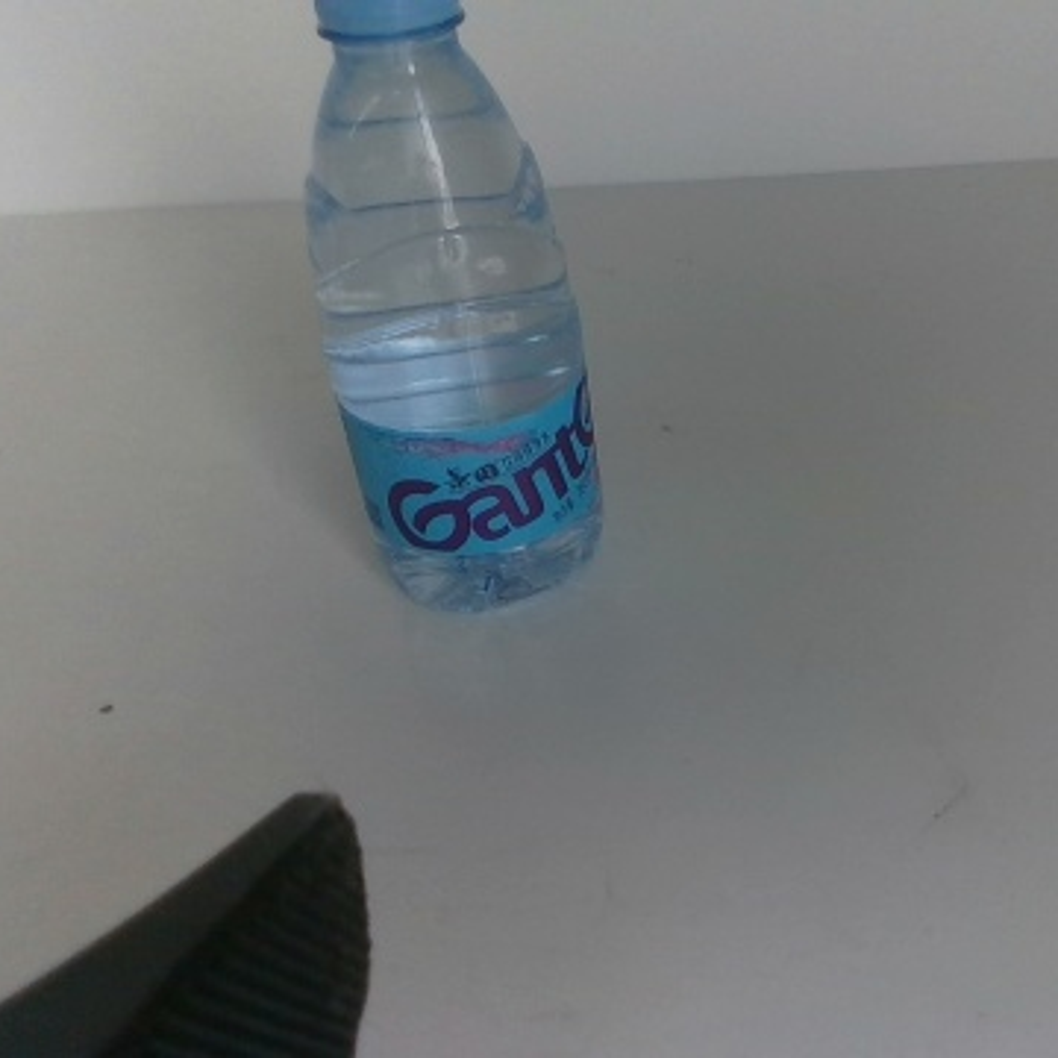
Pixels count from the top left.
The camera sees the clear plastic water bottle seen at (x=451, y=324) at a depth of 318 millimeters.
